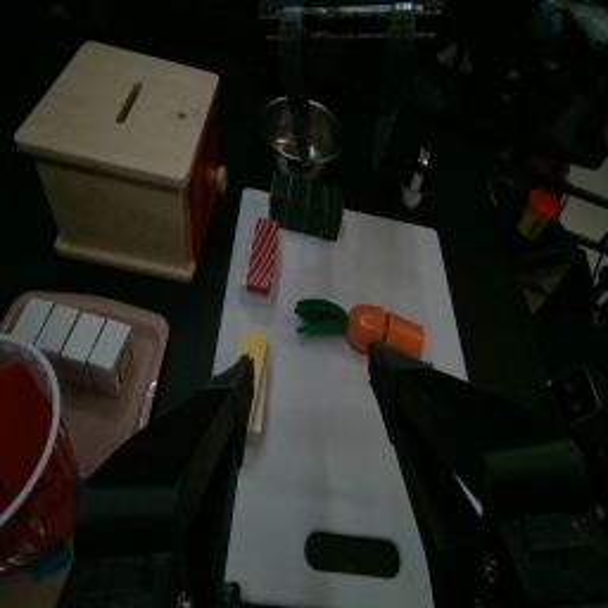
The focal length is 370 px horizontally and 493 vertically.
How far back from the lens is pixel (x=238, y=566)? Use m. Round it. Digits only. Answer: 0.29
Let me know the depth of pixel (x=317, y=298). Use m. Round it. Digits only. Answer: 0.42
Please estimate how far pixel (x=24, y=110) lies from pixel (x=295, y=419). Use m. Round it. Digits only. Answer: 0.48
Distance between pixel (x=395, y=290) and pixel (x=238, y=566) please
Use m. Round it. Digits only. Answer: 0.28
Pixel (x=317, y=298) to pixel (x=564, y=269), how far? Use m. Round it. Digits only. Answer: 0.75
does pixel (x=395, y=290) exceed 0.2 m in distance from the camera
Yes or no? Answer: yes
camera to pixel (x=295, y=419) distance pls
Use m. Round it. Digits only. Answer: 0.35
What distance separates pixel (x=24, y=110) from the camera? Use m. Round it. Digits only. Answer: 0.49
